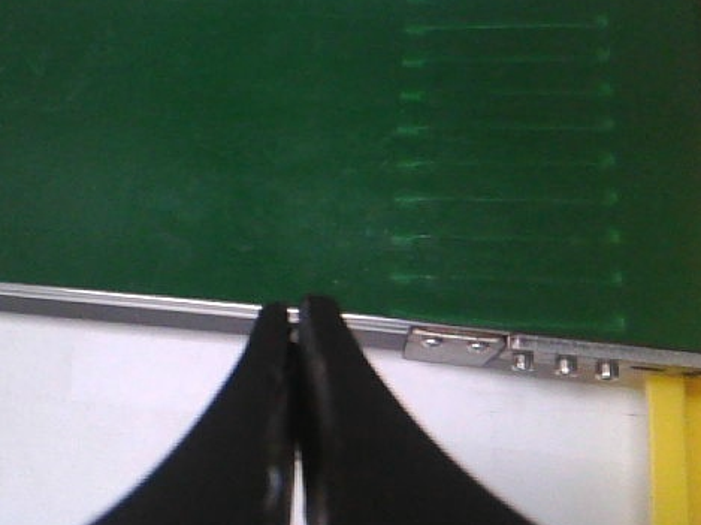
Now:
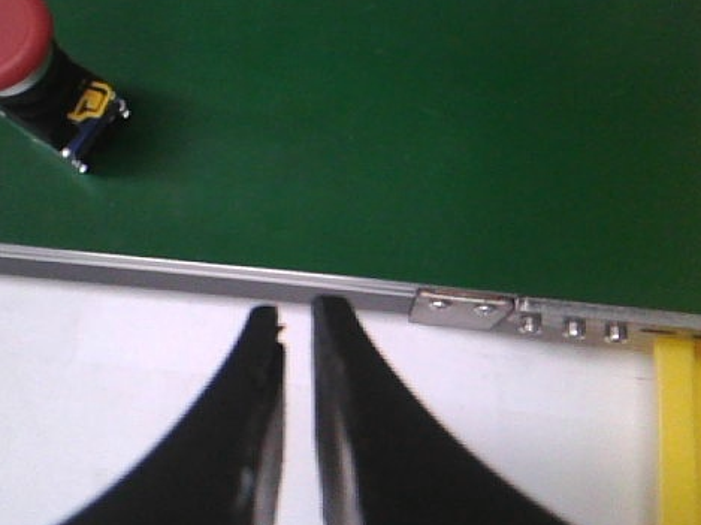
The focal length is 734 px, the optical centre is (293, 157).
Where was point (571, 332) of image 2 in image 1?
[563, 370]
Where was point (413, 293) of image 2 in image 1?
[405, 331]
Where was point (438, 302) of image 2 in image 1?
[431, 340]
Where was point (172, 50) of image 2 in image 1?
[166, 88]
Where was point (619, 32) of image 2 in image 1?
[606, 70]
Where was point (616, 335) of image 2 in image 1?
[607, 373]
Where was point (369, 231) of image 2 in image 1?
[361, 268]
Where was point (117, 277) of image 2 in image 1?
[110, 314]
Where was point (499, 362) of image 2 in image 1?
[493, 398]
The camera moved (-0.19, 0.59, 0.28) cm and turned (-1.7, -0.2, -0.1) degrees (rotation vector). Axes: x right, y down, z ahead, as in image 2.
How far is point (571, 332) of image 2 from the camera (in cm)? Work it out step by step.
In image 1: (563, 370)
Lens distortion: small
Without the rotation = (563, 370) rotated by (1.7, 0.2, 0.1) degrees = (563, 347)
Shift in y = 347 - 332 = 15 px
Pixels from centre = 347 - 157 = 190 px
Depth = (focal length * move down - pixels from centre * move ahead) / shift = (734 * 0.59 - 190 * 0.28) / 15 = (433.06 - 53.2) / 15 = 379.86 / 15 = 25.3 cm
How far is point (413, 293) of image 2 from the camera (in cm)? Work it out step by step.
In image 1: (405, 331)
Lens distortion: small
Without the rotation = (405, 331) rotated by (1.7, 0.2, 0.1) degrees = (407, 308)
Shift in y = 308 - 293 = 15 px
Pixels from centre = 308 - 157 = 151 px
Depth = (focal length * move down - pixels from centre * move ahead) / shift = (734 * 0.59 - 151 * 0.28) / 15 = (433.06 - 42.28) / 15 = 390.78 / 15 = 26.1 cm
